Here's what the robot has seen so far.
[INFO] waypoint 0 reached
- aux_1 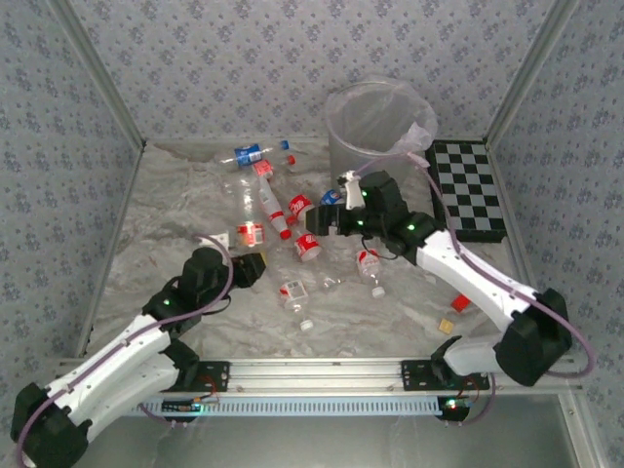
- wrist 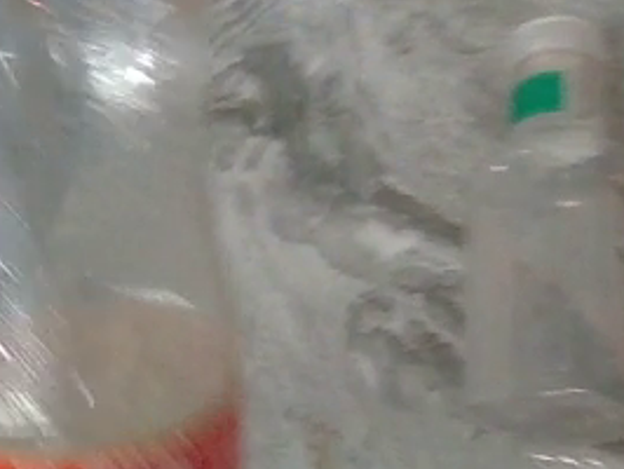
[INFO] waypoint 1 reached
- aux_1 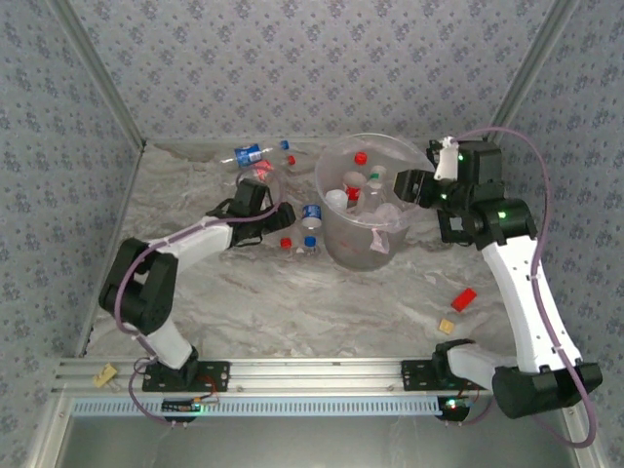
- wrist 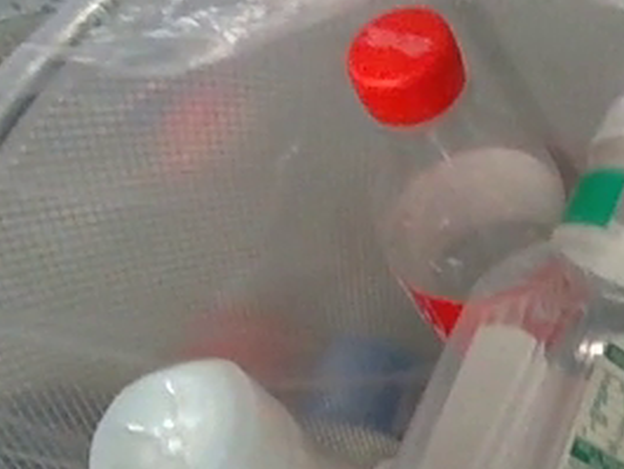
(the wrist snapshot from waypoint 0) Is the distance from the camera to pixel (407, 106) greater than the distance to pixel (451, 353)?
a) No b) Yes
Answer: b) Yes
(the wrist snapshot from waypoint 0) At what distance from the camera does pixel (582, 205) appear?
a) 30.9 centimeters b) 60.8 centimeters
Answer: a) 30.9 centimeters
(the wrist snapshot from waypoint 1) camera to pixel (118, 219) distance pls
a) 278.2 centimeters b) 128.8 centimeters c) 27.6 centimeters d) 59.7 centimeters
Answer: c) 27.6 centimeters
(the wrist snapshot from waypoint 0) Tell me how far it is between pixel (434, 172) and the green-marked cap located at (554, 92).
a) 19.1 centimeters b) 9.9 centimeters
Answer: b) 9.9 centimeters
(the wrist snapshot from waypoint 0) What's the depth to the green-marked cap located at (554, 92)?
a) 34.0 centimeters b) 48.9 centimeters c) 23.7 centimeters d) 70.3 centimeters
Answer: a) 34.0 centimeters
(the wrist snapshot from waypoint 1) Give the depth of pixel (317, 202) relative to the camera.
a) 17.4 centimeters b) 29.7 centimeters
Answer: b) 29.7 centimeters
